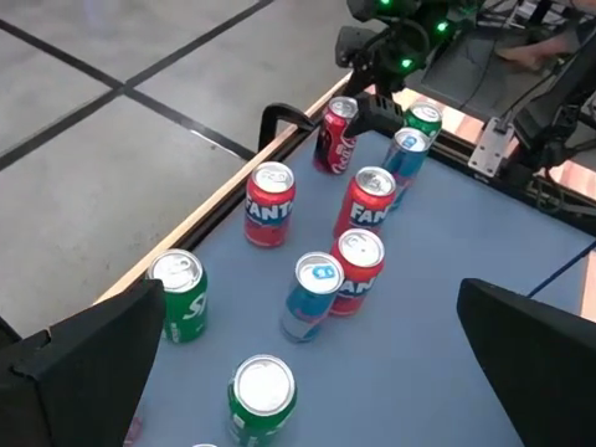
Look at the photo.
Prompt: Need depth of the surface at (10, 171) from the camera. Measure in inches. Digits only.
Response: 64.2

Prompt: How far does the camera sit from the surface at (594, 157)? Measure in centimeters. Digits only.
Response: 233.4

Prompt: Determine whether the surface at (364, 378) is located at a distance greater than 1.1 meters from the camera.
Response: No

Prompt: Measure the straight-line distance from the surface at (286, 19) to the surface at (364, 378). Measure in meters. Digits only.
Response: 2.762

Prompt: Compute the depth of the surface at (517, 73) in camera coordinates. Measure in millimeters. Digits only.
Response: 2463

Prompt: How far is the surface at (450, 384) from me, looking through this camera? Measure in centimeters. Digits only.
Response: 52.5

